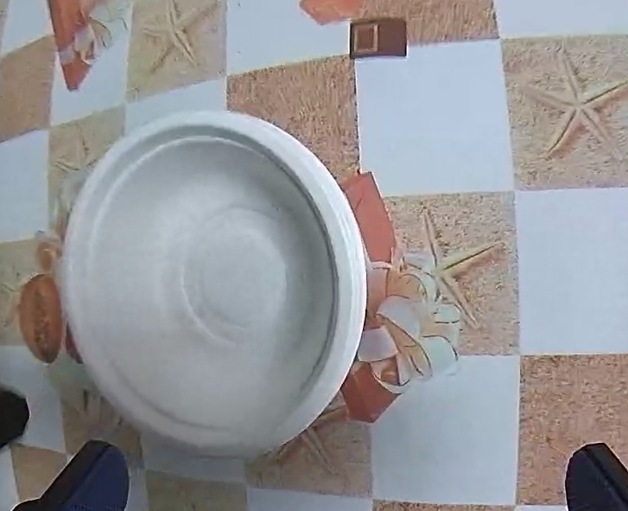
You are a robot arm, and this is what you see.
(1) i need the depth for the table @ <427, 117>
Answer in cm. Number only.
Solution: 20.5
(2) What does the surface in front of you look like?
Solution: It is a surface with white and sandy-brown checks, printed with starfish and ribbons.
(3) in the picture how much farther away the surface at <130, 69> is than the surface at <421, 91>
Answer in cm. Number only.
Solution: 5.3
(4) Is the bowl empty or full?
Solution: It looks empty.
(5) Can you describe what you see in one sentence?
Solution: I see a round white bowl on a checkered, seashore-patterned surface with a small brown square object near the top, and dark gripper tips at the lower edges.
